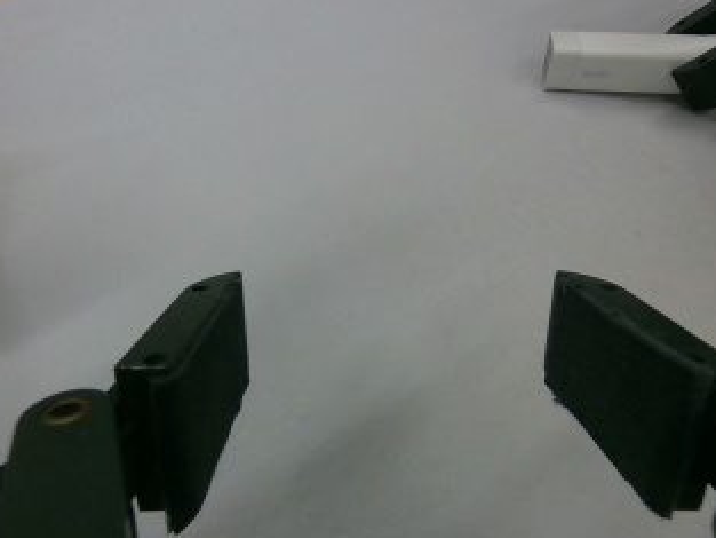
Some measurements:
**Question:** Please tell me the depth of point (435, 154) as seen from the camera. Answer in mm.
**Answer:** 210

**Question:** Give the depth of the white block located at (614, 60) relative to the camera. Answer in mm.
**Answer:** 222

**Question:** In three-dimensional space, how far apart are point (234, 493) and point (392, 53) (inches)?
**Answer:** 8.6

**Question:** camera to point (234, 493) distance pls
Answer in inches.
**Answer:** 5.1

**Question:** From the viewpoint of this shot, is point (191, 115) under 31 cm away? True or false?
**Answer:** True.

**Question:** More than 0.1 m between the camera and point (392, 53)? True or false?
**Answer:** True.

